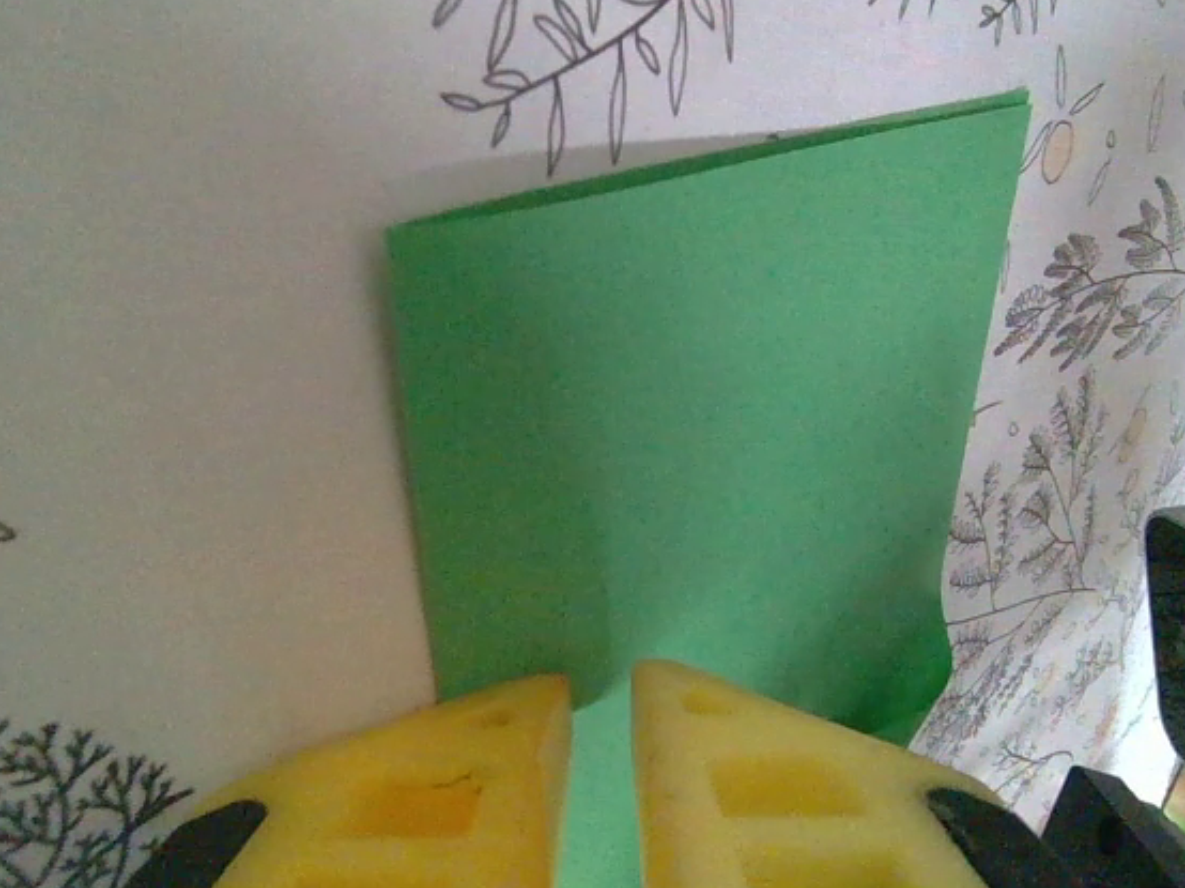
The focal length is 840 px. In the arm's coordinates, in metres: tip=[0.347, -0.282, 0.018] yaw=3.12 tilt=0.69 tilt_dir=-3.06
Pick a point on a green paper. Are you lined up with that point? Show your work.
Green paper: at (687, 377)
Where the gripper would land if lowered straight down: (587, 698)
Error right in the picture ≈ 0.013 m
Error up in the picture ≈ 0.036 m
Picture right, in the arm's axes = (cos(yaw), sin(yaw)) = (cos(3.12), sin(3.12)) = (-1.000, 0.022)
Picture up, in the arm's axes = (-sin(yaw), cos(yaw)) = (-0.022, -1.000)
Move = error right × picture right + error up × picture up = 0.013 × (-1.000, 0.022) + 0.036 × (-0.022, -1.000) = (-0.014, -0.036) m
New position = tip + move = (0.347, -0.282) + (-0.014, -0.036) = (0.333, -0.318) m
Distance to move = √((-0.014)² + (-0.036)²) = 0.039 m
Lined up (within 0.02 m)? 0.039 ≥ 0.02, so no
